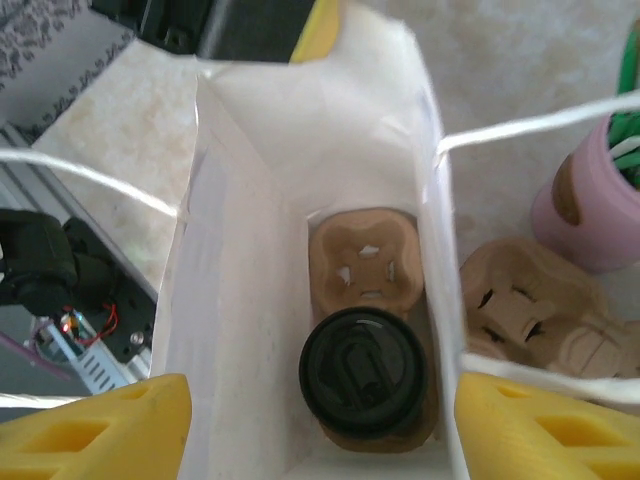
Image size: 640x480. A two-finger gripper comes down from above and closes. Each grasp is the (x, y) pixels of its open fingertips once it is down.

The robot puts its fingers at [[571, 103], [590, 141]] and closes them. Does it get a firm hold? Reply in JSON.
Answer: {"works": false, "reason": "off_balance"}

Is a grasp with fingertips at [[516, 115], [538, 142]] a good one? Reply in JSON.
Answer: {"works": true}

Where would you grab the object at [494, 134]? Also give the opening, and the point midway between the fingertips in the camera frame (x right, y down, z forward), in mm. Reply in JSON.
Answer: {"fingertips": [[506, 112], [521, 149]], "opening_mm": 47, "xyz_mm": [205, -120, 414]}

